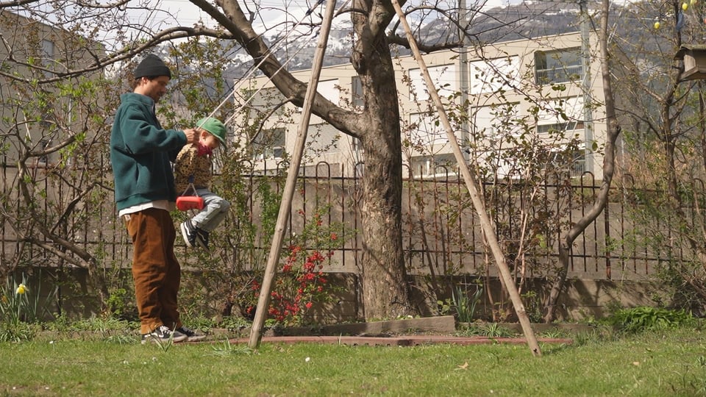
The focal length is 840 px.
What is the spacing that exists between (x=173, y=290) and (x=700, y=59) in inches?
170

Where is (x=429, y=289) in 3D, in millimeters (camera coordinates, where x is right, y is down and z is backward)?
(923, 1101, -10203)

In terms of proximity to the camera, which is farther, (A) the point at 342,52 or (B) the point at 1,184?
(A) the point at 342,52

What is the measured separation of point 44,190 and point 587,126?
6443 millimetres

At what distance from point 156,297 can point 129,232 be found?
54 cm

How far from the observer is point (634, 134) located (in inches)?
439

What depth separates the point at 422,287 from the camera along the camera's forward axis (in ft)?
33.5

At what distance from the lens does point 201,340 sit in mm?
6852

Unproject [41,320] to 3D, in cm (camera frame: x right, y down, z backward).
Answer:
(-338, 132, -913)

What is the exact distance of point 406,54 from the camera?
36031mm

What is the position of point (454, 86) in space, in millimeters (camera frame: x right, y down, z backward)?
(5009, -5516, -41375)

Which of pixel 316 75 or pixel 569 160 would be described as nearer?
pixel 316 75

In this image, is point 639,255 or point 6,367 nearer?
point 6,367

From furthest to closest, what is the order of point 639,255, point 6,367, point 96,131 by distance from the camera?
point 639,255
point 96,131
point 6,367

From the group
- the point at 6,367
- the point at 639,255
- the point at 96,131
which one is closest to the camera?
the point at 6,367

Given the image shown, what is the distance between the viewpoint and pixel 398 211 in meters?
9.06

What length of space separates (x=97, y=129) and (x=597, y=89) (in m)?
28.9

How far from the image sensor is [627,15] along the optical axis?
1209 cm

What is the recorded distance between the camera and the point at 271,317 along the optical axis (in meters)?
9.54

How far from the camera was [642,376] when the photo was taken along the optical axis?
5035 mm

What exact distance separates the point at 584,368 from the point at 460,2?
5.29 m

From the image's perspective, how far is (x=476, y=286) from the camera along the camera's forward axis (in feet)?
34.0

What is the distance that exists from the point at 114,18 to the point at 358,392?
18.9 ft
